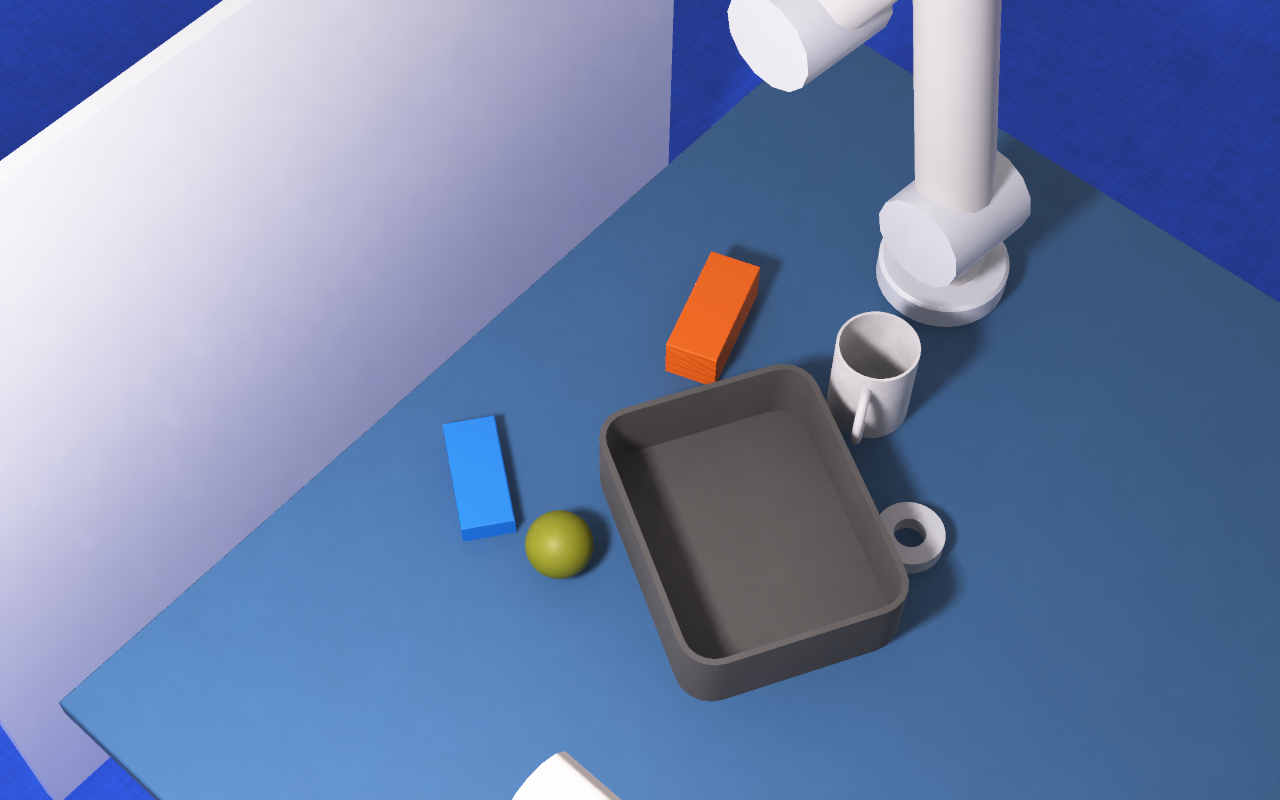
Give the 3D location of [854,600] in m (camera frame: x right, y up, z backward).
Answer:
(0.208, -0.195, -1.852)

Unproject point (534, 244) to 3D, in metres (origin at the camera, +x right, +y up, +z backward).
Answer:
(-0.142, 0.210, -2.577)

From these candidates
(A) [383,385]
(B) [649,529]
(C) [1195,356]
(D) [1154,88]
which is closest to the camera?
(B) [649,529]

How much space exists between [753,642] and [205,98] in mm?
747

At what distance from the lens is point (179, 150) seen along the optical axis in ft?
6.124

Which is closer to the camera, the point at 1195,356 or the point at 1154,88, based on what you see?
the point at 1195,356

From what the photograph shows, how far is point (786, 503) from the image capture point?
191.0cm

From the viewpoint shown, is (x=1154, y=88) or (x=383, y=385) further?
(x=1154, y=88)

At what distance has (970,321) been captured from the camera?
2.028 meters

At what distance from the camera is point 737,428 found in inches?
77.08

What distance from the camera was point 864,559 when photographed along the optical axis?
187.7 centimetres

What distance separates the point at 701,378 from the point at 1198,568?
53.2 cm

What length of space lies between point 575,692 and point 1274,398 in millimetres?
795

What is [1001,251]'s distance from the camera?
6.706 feet

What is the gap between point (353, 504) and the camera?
1.909 m

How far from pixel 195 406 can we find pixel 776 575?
2.354 ft

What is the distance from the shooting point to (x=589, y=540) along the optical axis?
6.017 ft
